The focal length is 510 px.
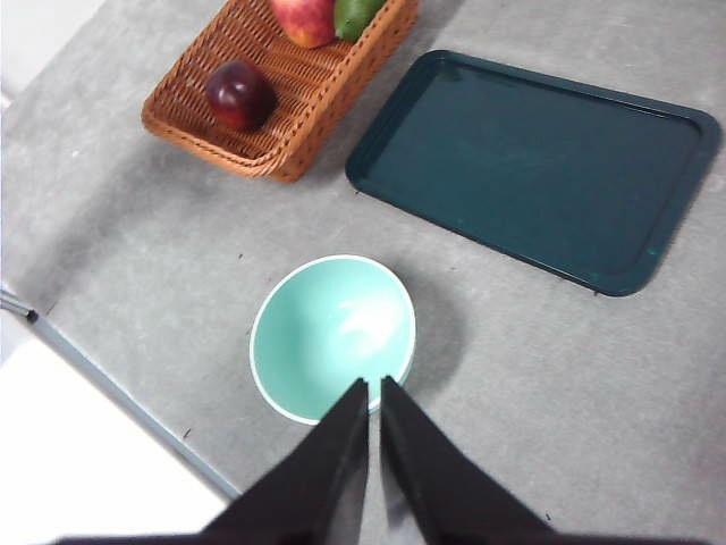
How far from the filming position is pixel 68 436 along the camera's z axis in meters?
0.442

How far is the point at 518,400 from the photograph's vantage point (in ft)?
1.135

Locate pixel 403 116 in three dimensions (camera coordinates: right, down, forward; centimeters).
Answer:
(2.9, -14.4, 47.7)

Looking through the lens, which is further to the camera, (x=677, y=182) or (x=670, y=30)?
(x=670, y=30)

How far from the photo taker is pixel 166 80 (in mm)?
514

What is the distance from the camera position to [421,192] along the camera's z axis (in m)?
0.435

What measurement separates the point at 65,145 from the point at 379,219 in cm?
43.2

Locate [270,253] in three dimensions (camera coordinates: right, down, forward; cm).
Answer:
(-9.2, -1.6, 46.2)

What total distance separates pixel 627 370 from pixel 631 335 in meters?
0.024

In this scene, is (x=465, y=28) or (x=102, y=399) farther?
(x=465, y=28)

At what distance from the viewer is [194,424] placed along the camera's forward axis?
1.348 ft

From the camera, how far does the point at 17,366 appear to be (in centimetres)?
49.5

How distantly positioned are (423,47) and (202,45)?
226 millimetres

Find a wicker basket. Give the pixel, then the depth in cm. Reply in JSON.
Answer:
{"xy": [288, 149], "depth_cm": 42.7}

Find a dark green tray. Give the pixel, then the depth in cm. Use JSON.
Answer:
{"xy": [533, 165], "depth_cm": 41.3}

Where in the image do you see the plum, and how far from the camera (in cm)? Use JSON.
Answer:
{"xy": [241, 93], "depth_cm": 48.7}

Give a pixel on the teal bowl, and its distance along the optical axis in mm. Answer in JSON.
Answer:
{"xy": [332, 335], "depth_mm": 404}

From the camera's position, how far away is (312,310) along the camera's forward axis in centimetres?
40.2

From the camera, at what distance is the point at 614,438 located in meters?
0.319

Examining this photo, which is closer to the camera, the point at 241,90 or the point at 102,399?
the point at 102,399

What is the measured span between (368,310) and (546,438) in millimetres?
156
